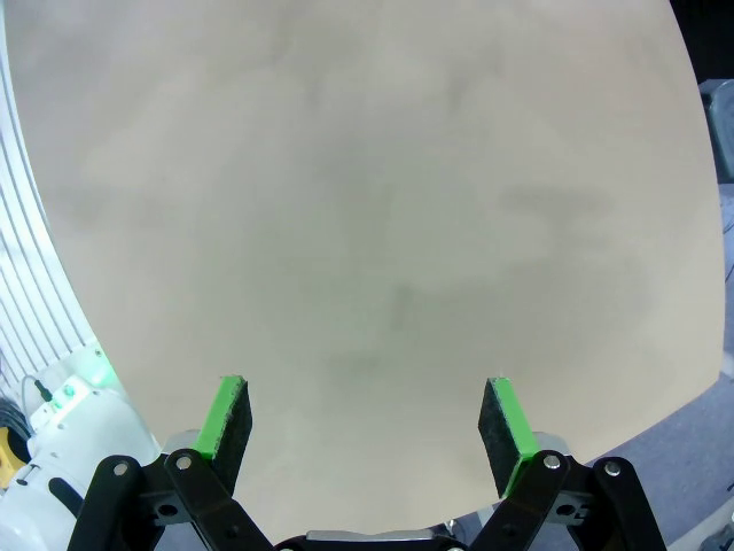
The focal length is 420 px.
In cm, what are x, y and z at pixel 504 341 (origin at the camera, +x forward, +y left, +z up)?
(33.0, -11.2, -4.6)

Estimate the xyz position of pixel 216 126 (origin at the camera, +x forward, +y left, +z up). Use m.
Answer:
(0.268, 0.109, 0.114)

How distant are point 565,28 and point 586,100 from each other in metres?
0.062

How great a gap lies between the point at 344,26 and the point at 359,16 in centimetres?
1.4

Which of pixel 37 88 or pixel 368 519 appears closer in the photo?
pixel 37 88

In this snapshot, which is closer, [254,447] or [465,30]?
[465,30]

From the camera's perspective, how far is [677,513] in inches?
67.04

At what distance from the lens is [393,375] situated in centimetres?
33.1

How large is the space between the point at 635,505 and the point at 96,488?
125 millimetres

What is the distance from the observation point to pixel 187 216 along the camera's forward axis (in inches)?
11.19

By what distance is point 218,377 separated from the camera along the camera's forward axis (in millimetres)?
322

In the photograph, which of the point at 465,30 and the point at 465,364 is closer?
the point at 465,30

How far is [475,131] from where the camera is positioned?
281 millimetres

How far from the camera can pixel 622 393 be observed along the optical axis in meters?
0.358

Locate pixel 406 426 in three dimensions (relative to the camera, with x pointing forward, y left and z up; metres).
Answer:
(0.346, -0.033, -0.122)

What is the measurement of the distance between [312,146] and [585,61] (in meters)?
0.230

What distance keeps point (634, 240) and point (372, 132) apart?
0.245 meters

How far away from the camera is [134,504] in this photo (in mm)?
79

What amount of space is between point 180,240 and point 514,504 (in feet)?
0.937

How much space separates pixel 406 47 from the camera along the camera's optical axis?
0.261 metres

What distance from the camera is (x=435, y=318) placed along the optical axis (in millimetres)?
320
